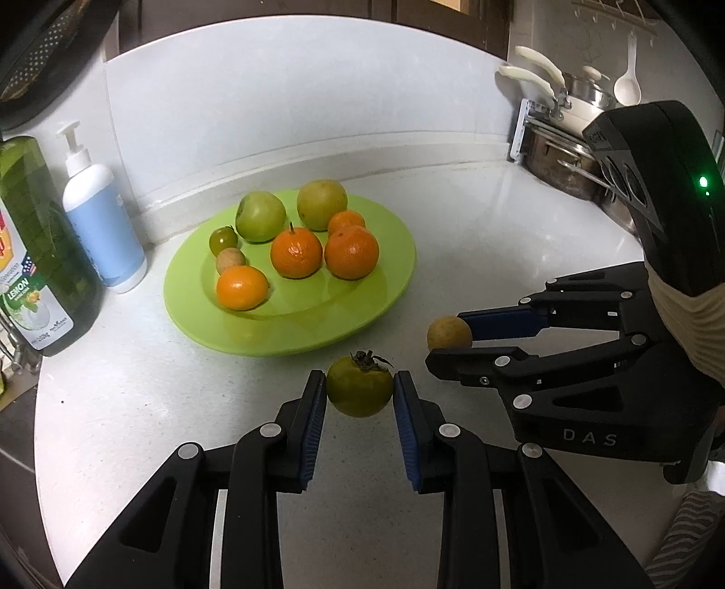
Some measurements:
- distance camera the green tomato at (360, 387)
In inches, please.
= 4.3
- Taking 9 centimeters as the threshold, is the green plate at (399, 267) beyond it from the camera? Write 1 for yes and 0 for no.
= 1
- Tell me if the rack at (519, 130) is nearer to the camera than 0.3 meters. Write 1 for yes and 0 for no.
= 0
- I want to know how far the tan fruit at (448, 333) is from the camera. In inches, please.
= 5.8
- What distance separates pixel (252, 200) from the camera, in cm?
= 22.7
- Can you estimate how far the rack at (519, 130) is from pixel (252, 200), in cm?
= 58.7
